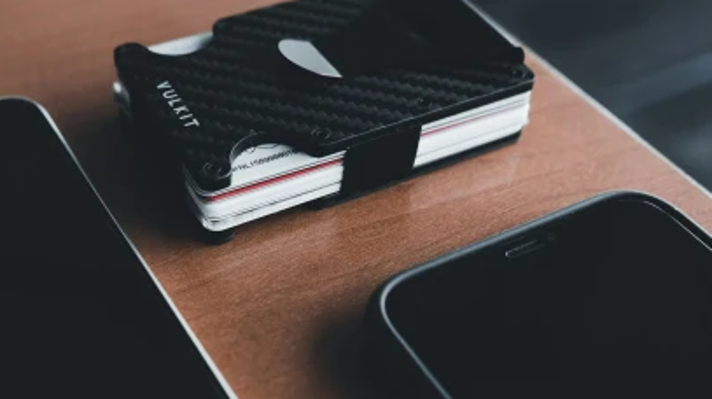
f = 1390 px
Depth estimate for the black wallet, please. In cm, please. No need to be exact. Around 30 cm.
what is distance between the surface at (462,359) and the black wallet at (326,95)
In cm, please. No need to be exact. Around 7 cm.
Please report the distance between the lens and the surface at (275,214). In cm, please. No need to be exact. Around 30 cm.
